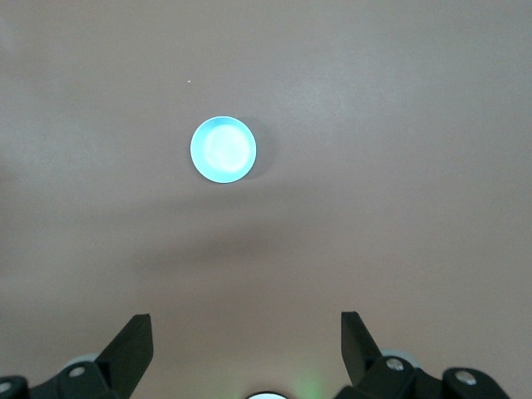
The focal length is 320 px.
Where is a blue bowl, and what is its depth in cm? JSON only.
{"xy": [222, 145], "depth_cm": 60.3}
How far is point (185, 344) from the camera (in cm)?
68.8
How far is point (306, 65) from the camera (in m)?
0.578
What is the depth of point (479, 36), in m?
0.556
